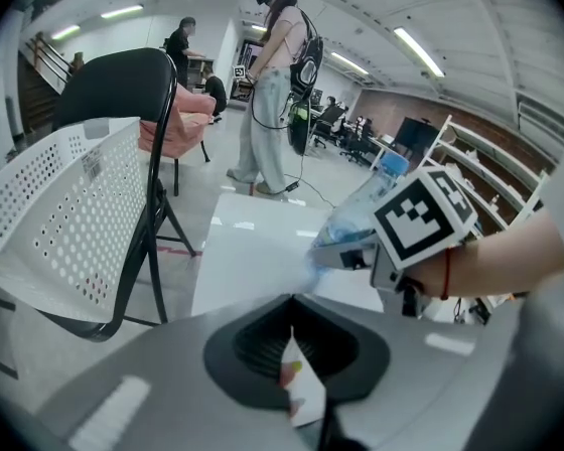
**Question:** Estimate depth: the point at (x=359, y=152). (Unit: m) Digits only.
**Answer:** 3.59

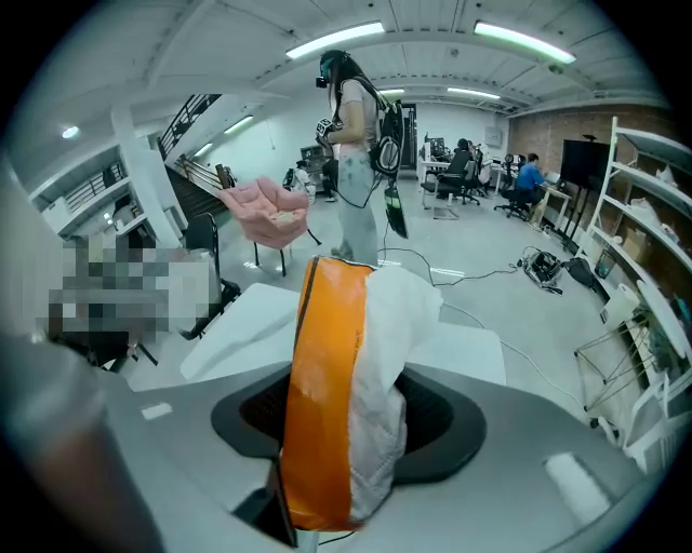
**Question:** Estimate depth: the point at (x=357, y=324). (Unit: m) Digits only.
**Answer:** 0.08

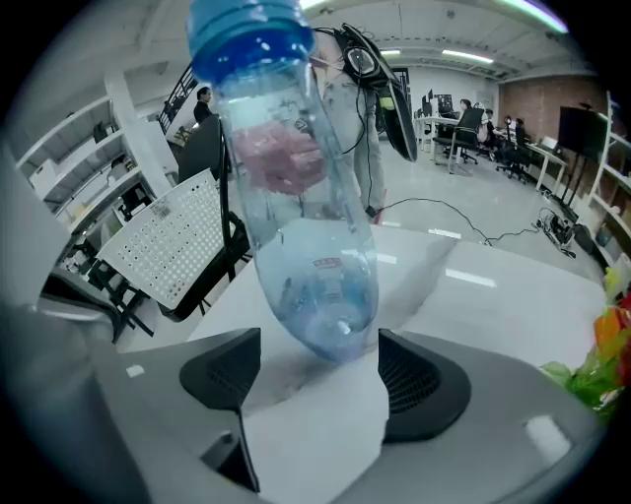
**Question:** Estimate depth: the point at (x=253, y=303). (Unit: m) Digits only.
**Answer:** 0.22

